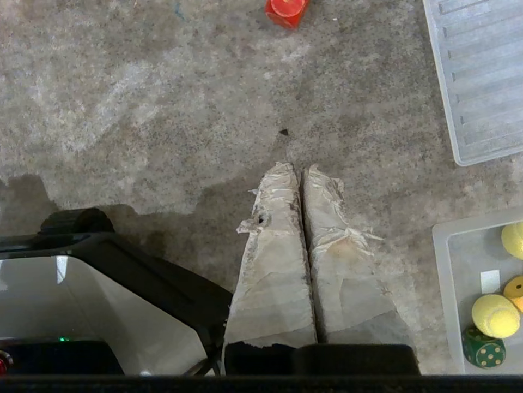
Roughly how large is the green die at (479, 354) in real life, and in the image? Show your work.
Real size: about 5.2 cm
Endpoints: (474, 365), (488, 336)
Size in pixels = sqrt((488 - 474)^2 + (365 - 336)^2) = 32 px
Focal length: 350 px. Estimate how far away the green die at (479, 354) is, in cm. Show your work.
Depth = focal length * real size / size in pixels = 350 * 5.2 / 32 = 56.9 cm
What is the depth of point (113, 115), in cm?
56.4
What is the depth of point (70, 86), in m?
0.56
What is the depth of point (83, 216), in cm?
52.3
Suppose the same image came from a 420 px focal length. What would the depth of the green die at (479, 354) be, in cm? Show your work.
Depth = focal length * real size / size in pixels = 420 * 5.2 / 32 = 68.2 cm
